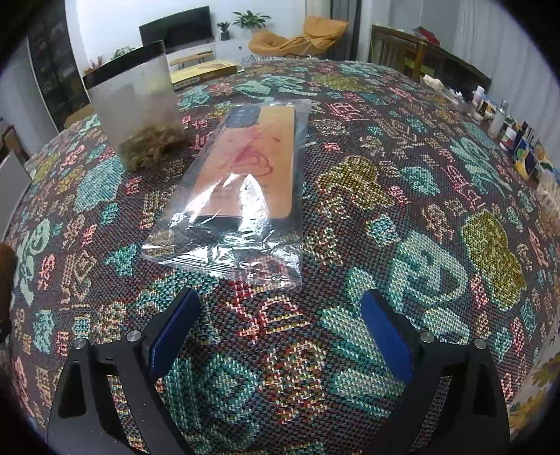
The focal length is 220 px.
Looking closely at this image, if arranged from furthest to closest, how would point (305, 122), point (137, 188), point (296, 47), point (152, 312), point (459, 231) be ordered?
1. point (296, 47)
2. point (305, 122)
3. point (137, 188)
4. point (459, 231)
5. point (152, 312)

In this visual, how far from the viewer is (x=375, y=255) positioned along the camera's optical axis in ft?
0.428

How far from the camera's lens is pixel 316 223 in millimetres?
145

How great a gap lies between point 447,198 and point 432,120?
20.7 centimetres

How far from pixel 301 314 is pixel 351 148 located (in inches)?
6.43

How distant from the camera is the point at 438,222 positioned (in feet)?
0.477

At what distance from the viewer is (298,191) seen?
0.528ft

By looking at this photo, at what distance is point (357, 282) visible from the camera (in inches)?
4.76

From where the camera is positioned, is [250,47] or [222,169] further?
[250,47]

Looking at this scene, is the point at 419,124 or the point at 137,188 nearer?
the point at 137,188

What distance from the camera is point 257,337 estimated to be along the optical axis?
107 millimetres

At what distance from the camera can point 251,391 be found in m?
0.090

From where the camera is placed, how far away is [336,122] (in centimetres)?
22.6

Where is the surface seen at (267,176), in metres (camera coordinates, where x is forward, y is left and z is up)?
(0.170, 0.008, 0.044)

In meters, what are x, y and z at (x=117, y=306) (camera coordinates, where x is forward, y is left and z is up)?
(0.113, 0.110, -0.052)

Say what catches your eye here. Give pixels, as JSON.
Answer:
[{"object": "clear plastic bag", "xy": [242, 182]}]

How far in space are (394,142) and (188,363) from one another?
27.8 cm
